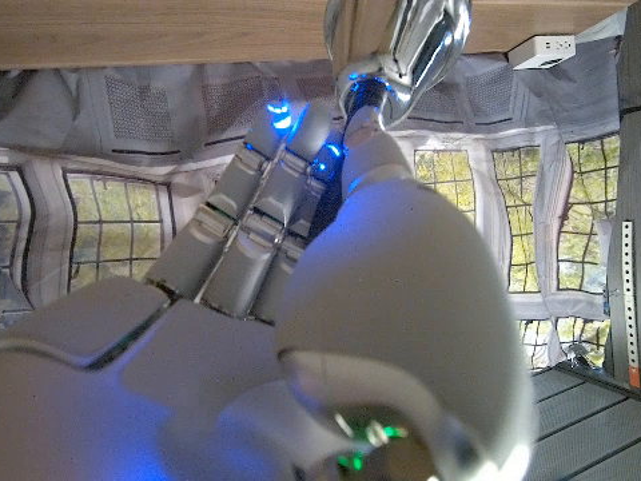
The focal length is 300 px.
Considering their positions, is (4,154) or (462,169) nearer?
(4,154)

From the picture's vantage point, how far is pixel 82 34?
1.438ft

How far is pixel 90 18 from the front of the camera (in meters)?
0.41

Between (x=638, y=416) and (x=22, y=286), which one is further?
(x=638, y=416)

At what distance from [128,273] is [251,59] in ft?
1.51

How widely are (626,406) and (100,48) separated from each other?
107.62 inches

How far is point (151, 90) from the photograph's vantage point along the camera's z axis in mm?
565

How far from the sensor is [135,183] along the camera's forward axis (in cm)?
51.7

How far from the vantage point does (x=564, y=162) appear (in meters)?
0.90

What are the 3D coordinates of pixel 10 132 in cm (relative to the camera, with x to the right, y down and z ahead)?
(-51.6, -16.5, 44.6)

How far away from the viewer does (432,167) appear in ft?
2.37

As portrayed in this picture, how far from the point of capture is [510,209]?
846mm

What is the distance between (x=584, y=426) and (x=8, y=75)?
8.452 feet

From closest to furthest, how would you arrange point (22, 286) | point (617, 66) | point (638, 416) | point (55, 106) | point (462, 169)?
point (22, 286), point (55, 106), point (462, 169), point (617, 66), point (638, 416)

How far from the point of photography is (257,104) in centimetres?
59.9

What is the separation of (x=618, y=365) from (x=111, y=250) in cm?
266.6

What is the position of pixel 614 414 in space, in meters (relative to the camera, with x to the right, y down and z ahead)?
(1.588, 0.884, 1.773)

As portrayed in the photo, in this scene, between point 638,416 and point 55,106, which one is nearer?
point 55,106

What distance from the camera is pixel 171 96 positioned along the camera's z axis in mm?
579

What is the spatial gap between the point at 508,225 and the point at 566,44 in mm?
446

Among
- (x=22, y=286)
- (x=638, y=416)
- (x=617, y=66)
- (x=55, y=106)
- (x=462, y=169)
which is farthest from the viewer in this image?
(x=638, y=416)

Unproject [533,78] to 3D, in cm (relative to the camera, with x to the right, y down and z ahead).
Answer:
(56.3, -40.0, 87.7)

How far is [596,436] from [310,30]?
2.17 meters
